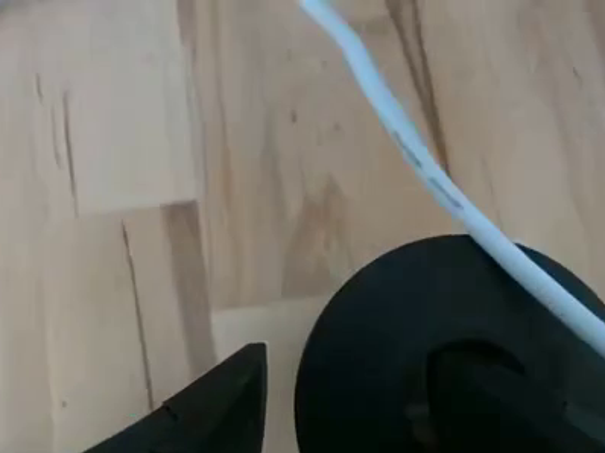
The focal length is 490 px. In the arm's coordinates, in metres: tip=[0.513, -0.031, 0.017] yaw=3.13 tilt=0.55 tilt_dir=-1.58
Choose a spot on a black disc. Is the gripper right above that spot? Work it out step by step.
Black disc: pixel (432, 297)
Spot straight below the gripper: (355, 364)
Gap right in the image ~ 0.015 m
Gap up in the image ~ 0.013 m
Image right, in the arm's axes = (cos(yaw), sin(yaw)) = (cos(3.13), sin(3.13)) = (-1.000, 0.012)
Image up, in the arm's axes = (-sin(yaw), cos(yaw)) = (-0.012, -1.000)
Move = gap right * image right + gap up * image up = 0.015 * (-1.000, 0.012) + 0.013 * (-0.012, -1.000) = (-0.015, -0.013) m
New position = tip + move = (0.513, -0.031) + (-0.015, -0.013) = (0.498, -0.044) m
Distance to move = sqrt((-0.015)**2 + (-0.013)**2) = 0.01985 m
Lined up (within 0.02 m)? 0.01985 < 0.02, so yes
